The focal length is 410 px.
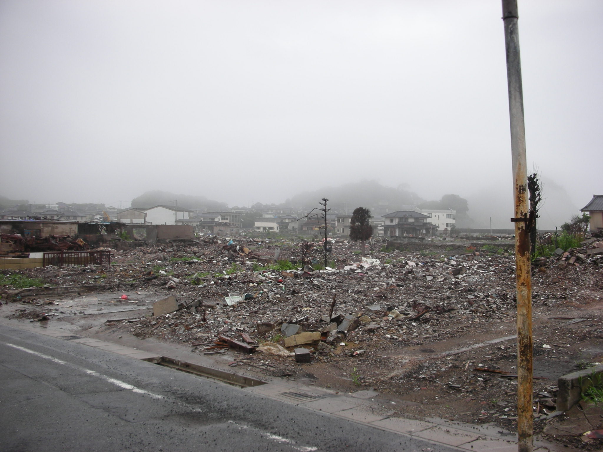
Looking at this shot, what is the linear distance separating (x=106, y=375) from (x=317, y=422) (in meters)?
3.83

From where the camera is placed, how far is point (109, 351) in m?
8.52

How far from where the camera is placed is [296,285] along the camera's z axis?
15.7 metres

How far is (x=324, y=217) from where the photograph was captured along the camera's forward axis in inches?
956

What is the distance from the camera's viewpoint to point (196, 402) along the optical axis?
5539 mm

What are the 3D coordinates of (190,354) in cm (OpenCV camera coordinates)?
(-228, 264, 835)

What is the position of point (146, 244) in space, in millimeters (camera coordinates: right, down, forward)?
(-15109, 1768, 39656)

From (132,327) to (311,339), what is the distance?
209 inches

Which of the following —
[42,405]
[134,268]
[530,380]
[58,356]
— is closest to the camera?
[530,380]

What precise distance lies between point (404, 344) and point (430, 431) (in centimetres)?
371

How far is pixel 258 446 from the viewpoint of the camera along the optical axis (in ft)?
13.8

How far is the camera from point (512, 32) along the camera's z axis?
3295mm

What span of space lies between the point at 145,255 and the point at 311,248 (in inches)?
495

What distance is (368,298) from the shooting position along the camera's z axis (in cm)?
1280

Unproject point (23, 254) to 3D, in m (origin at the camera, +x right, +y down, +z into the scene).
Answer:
(-17.93, 1.85, 26.16)

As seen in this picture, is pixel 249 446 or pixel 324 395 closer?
pixel 249 446

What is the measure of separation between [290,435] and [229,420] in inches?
32.8

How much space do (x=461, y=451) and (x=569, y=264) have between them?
41.8 ft

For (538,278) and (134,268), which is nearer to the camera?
(538,278)

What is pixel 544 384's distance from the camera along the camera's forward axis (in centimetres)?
549

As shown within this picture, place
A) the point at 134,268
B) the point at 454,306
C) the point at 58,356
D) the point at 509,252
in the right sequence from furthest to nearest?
the point at 509,252 > the point at 134,268 > the point at 454,306 > the point at 58,356

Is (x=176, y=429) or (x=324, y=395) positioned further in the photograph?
(x=324, y=395)

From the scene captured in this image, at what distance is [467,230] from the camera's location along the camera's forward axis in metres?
79.1
